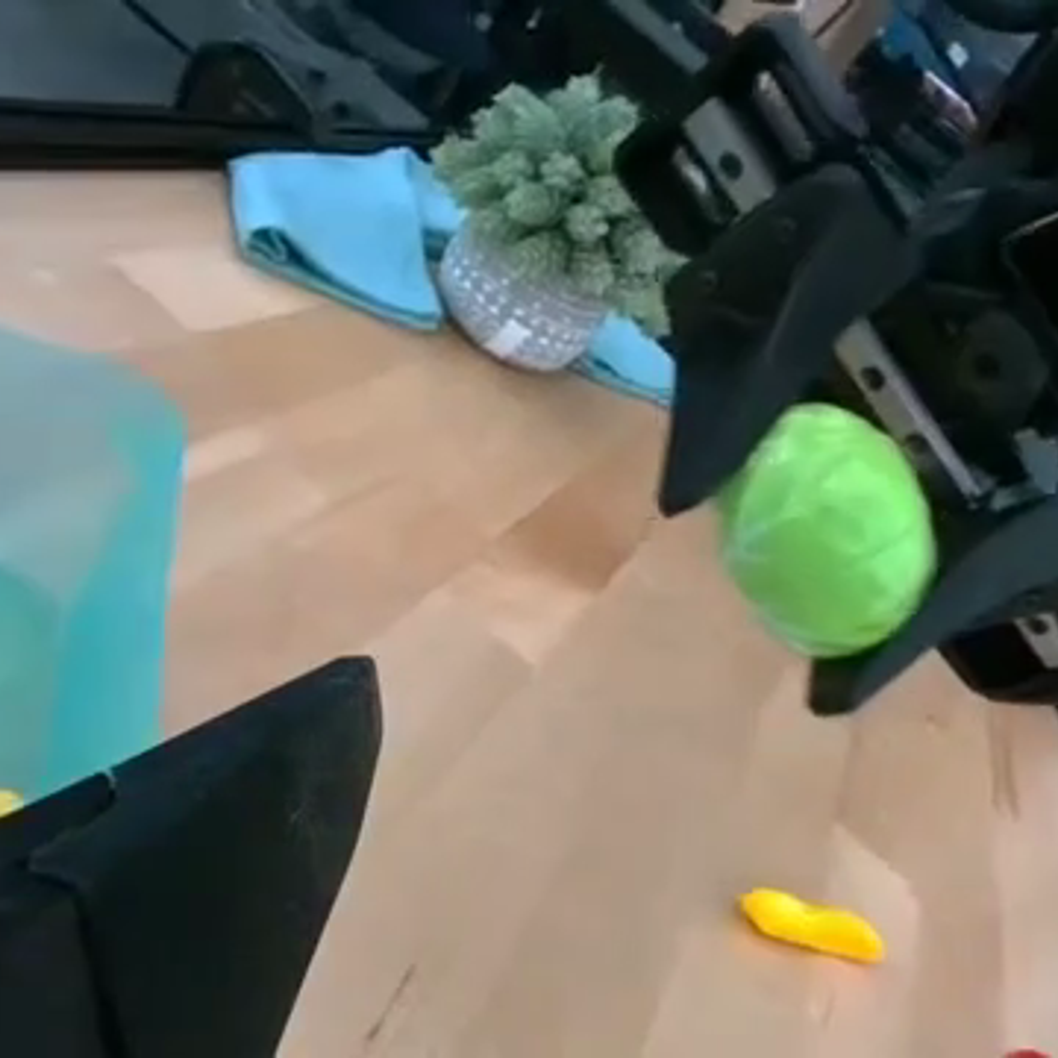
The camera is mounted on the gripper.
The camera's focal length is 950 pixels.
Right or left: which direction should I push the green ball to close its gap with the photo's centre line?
Left

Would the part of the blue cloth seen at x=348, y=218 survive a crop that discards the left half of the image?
No

